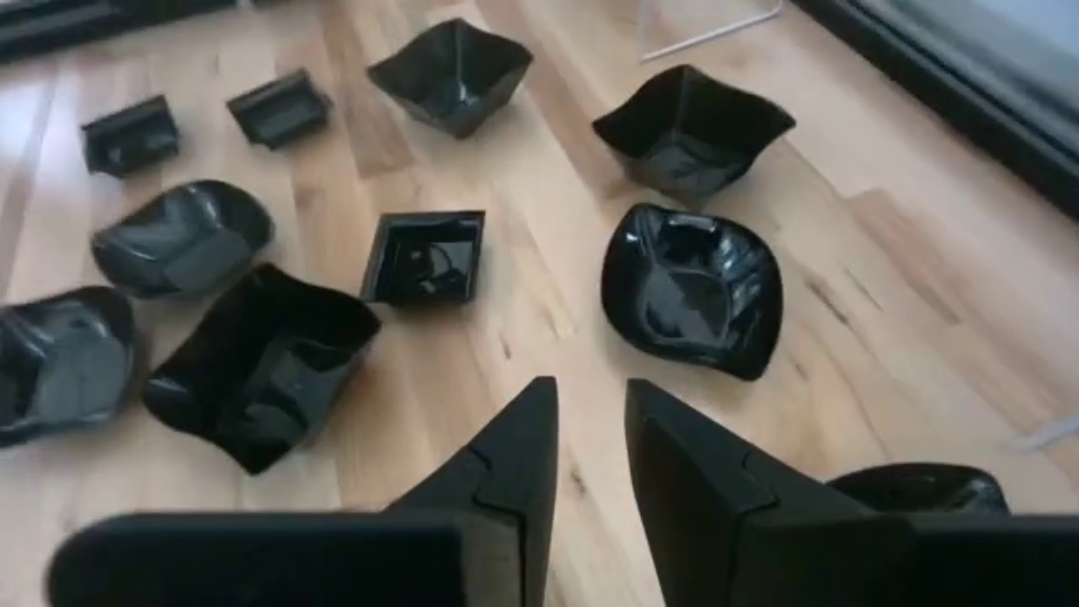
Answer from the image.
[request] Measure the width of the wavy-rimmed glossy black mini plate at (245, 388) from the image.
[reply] Around 7.5cm
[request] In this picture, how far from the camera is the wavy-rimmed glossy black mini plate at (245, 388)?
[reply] Around 26.8cm
